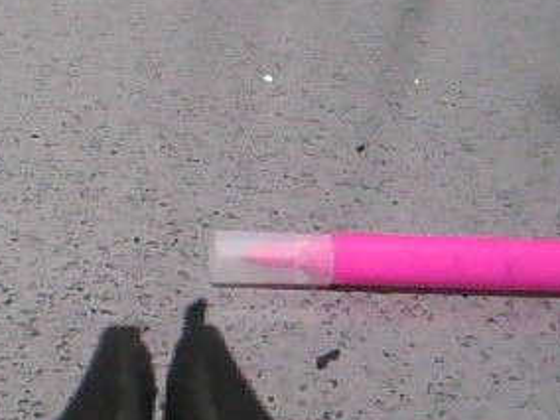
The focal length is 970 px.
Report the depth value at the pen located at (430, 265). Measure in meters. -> 0.297 meters.
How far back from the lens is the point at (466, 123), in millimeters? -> 429 millimeters.
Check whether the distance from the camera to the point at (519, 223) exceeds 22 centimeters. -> Yes.
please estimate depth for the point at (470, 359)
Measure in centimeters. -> 27.7 centimeters.
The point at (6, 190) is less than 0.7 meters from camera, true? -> Yes.
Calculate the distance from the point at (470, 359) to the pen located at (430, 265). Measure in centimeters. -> 3.2 centimeters.
